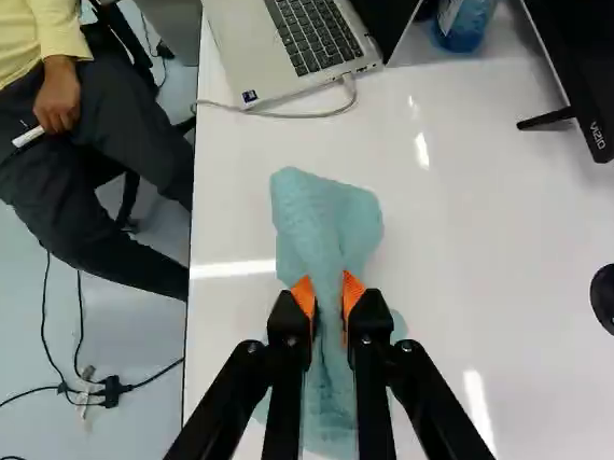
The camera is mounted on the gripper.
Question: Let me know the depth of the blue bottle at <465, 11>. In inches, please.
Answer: I'd say 13.0 in.

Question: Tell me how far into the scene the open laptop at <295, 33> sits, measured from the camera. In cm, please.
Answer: Close to 40.0 cm.

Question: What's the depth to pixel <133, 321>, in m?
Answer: I'd estimate 1.103 m.

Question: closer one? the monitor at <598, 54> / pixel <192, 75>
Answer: The nearer one is the monitor at <598, 54>.

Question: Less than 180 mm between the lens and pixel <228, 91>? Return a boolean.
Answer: false

